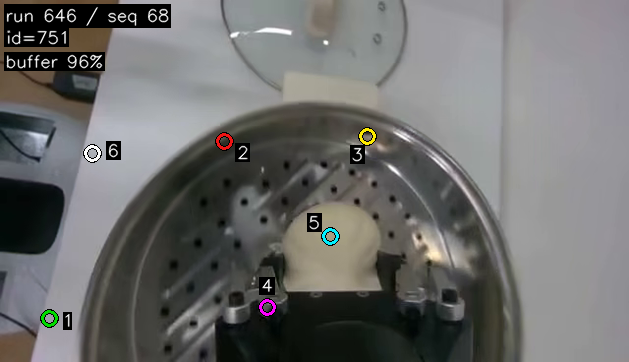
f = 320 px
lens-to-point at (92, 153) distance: 15.3 in
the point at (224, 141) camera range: 9.7 in
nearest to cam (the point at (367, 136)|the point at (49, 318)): the point at (367, 136)
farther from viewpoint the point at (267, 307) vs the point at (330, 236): the point at (330, 236)
